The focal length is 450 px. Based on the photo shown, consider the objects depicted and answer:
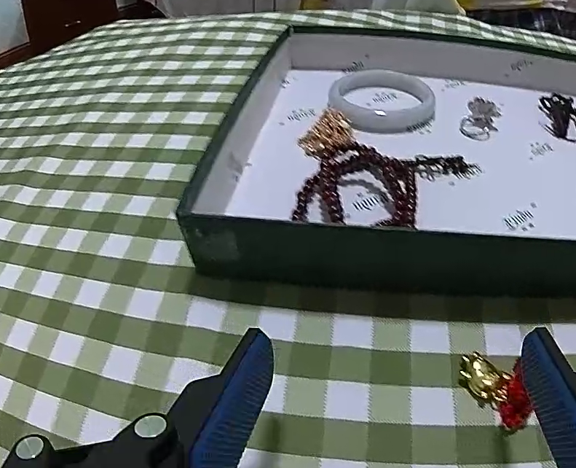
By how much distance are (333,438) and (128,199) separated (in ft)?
0.531

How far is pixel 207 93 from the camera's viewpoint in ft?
1.022

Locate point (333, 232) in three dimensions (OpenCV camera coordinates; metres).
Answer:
(0.016, 0.000, 0.154)

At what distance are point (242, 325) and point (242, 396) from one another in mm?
72

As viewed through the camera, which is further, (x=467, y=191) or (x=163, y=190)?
(x=163, y=190)

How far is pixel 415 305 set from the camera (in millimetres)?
170

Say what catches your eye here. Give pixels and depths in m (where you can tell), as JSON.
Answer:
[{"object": "pale bangle", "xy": [382, 101]}, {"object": "green tray", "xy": [494, 267], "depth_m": 0.154}]

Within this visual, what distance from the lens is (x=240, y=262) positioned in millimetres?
177

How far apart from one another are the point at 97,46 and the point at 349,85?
298mm

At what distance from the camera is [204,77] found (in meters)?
0.335

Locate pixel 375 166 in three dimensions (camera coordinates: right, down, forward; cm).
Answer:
(4.4, -3.5, 22.6)

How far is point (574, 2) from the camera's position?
1.873ft

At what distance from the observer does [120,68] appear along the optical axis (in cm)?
36.9

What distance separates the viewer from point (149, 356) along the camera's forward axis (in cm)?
16.3

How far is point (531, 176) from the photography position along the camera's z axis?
219mm

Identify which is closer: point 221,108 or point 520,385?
point 520,385

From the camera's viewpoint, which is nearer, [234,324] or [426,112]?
[234,324]

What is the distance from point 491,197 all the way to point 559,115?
10.3 cm
